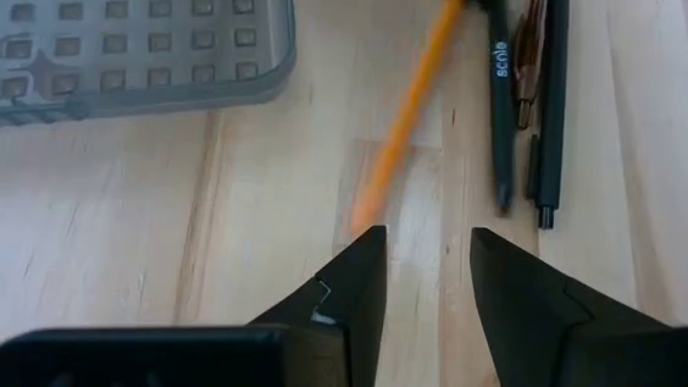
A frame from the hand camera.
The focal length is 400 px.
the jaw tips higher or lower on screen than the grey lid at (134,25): lower
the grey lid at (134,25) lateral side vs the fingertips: left
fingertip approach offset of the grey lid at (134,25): 8.0 cm
